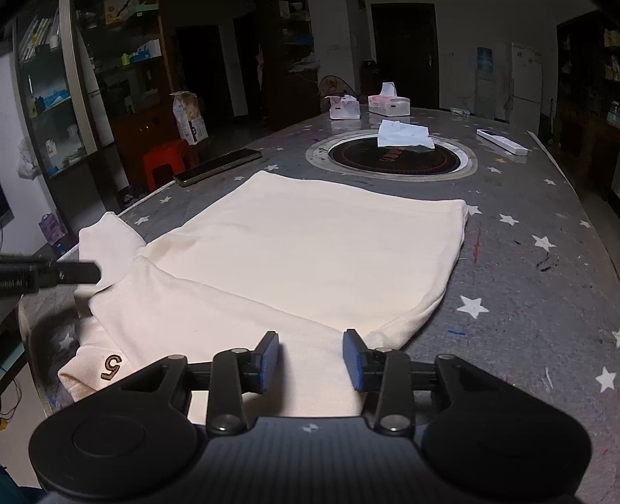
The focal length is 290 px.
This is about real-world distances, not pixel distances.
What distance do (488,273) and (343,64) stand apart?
4.311 metres

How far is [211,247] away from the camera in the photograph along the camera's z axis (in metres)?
0.270

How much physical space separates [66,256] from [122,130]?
6.066 ft

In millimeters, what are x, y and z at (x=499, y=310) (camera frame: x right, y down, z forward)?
(140, 31, 178)

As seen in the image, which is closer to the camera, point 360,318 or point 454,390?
point 454,390

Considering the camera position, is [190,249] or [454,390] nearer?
[454,390]

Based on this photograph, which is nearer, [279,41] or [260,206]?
[260,206]

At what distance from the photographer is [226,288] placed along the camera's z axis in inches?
8.78

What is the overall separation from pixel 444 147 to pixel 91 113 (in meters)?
1.786

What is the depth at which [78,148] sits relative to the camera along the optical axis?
1.160 meters

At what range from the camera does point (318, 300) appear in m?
0.202

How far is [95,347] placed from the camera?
17.0 centimetres

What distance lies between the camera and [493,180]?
13.99 inches

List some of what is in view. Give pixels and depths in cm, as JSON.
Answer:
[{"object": "dark phone", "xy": [219, 165], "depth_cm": 48.4}, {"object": "white folded cloth", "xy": [405, 136], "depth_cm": 53.5}, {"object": "red stool", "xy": [167, 161], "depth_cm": 172.7}, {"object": "grey star-patterned table", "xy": [523, 279], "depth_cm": 19.7}, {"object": "cream garment", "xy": [310, 240], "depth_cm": 26.0}, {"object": "white remote", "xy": [502, 142], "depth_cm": 47.7}]

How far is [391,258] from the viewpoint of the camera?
0.227m

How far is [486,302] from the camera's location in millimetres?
186

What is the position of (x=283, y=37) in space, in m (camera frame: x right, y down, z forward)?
(-0.341, -2.992, 2.836)

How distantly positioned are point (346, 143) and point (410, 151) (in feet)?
0.437
